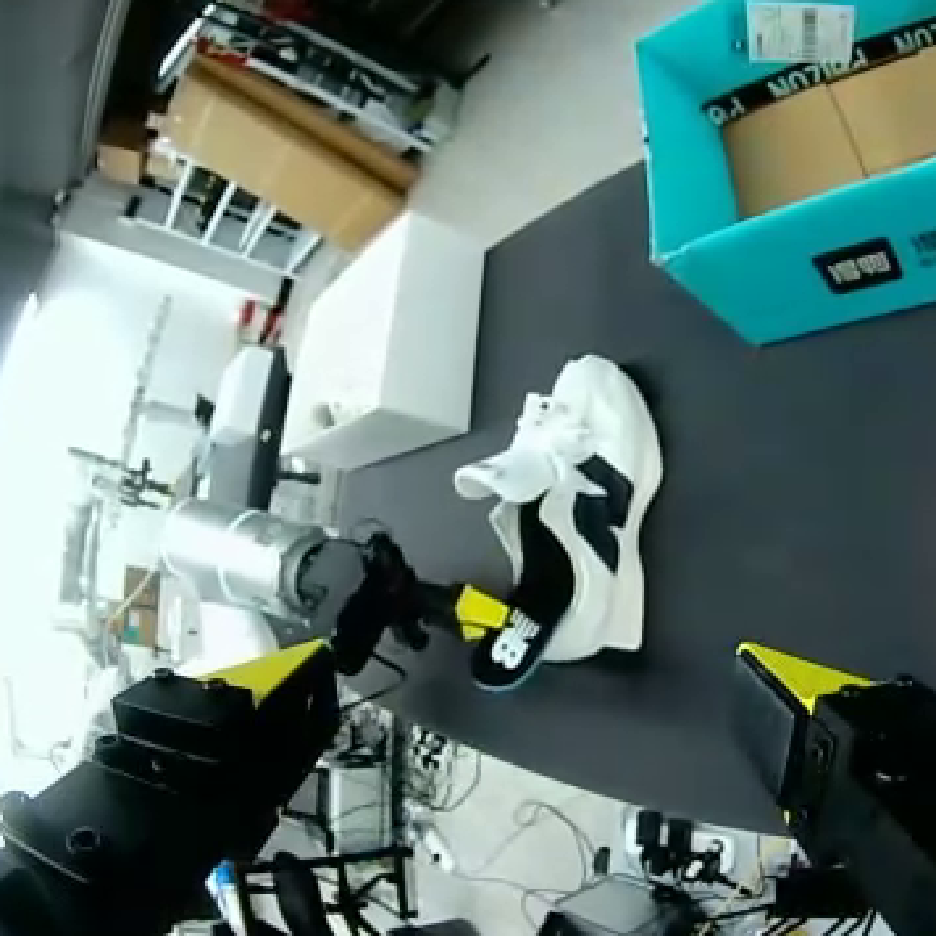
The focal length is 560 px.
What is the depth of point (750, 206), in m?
0.473
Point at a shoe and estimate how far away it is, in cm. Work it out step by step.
Pixel: (577, 474)
Edge pixels: (550, 396), (577, 658)
Apparent span = √((577 - 550)² + (658 - 396)²) = 263 px
True span ≈ 23.5 cm
Distance from the camera = focal length × true span / apparent span = 560 × 23.5 / 263 = 50.0 cm
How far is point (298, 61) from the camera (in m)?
2.440
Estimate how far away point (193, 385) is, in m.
4.186
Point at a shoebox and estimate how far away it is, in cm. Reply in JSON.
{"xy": [816, 164], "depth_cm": 42.3}
